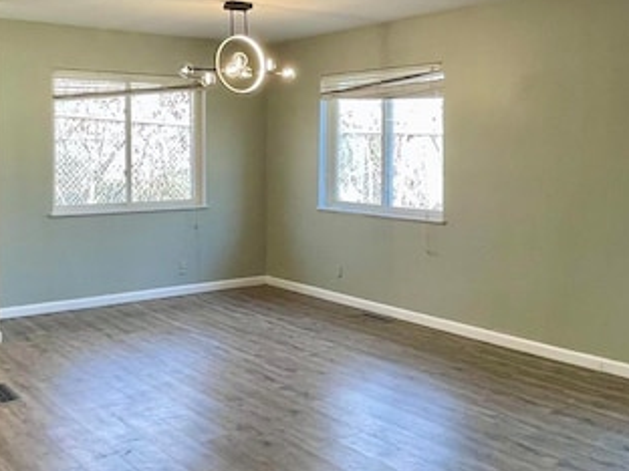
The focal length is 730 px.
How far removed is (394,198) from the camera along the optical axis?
6.37m

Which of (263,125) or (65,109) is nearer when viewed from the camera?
(65,109)

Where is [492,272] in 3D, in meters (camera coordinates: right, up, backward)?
(1.31, -0.26, -5.51)

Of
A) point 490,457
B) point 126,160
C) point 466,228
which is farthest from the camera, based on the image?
point 126,160

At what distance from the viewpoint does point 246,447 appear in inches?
143

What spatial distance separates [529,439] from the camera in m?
3.78

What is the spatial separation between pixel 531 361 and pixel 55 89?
4373mm

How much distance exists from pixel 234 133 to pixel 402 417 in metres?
4.06

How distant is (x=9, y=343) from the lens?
540 cm

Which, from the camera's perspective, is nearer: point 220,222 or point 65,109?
point 65,109

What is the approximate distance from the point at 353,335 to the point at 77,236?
2580 mm

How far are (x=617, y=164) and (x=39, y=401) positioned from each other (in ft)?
12.5

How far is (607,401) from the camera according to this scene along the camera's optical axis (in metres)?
4.34

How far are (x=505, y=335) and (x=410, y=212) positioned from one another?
1314 mm

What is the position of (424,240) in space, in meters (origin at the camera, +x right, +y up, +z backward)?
(0.89, -0.03, -6.00)

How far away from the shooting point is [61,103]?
620 cm

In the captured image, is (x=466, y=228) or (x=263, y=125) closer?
(x=466, y=228)

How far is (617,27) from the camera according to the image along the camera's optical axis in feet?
15.1

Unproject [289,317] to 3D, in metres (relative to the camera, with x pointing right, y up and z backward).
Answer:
(-0.22, -0.69, -6.32)

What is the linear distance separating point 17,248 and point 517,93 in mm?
4186

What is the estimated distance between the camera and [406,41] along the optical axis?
19.6 ft

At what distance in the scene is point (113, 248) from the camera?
6621mm

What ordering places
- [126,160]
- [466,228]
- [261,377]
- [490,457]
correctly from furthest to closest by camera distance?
[126,160] > [466,228] > [261,377] > [490,457]
